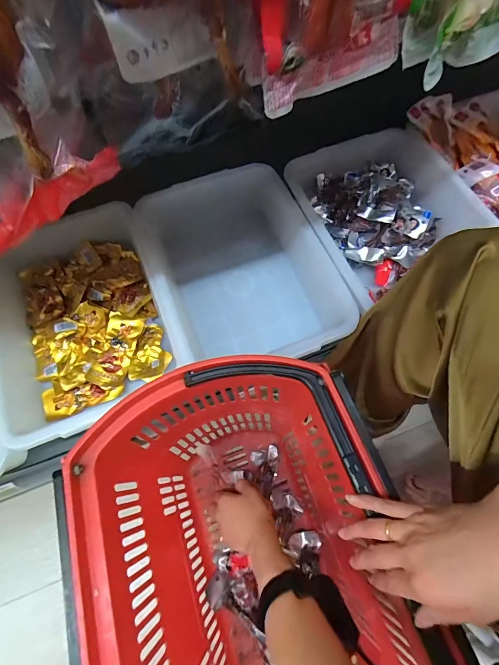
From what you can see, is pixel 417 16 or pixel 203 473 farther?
pixel 203 473

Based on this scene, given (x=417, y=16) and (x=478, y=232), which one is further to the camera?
(x=478, y=232)

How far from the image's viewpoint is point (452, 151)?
639mm

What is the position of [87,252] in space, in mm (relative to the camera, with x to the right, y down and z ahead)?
(-314, -156, 633)

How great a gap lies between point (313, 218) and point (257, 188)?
0.14 meters

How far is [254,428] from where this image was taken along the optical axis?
634 millimetres

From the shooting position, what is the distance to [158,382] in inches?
15.36

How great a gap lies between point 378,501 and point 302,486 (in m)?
0.31

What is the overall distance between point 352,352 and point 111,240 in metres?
0.51

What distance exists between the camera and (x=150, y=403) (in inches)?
15.42

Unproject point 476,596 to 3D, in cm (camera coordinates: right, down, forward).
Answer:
(16.3, 19.1, 23.5)

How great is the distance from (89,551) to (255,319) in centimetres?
40.0

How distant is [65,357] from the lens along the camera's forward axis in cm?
55.6

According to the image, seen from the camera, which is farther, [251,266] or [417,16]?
[251,266]

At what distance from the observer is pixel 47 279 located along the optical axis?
1.971 ft

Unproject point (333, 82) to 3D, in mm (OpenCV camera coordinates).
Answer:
(78, -233, 304)

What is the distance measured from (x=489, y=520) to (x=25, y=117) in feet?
1.46

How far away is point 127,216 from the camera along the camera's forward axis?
1.990ft

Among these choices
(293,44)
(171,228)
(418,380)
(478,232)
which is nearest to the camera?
(293,44)

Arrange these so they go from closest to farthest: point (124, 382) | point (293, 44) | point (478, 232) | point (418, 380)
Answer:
point (293, 44) < point (478, 232) < point (418, 380) < point (124, 382)

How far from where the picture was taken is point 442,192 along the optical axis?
60.7 cm

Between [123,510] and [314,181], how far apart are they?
0.66 m

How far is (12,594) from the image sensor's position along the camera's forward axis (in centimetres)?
60.6
